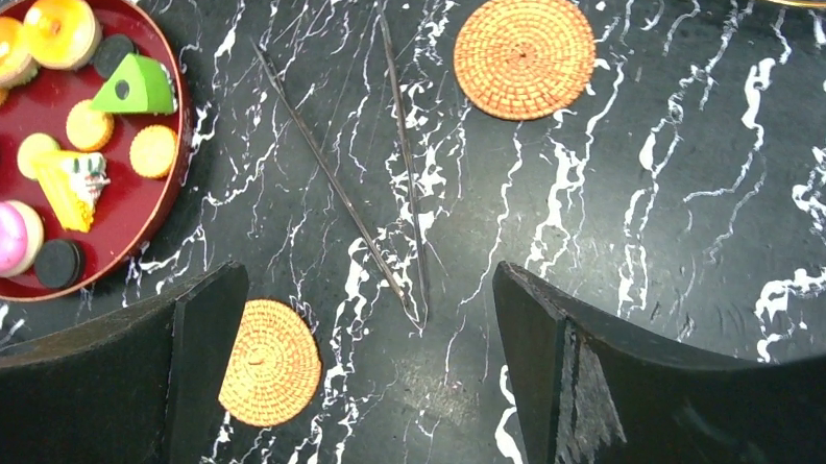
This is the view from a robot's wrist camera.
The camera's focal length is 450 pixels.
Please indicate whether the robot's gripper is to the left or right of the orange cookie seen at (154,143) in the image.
right
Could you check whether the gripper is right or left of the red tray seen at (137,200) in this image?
right
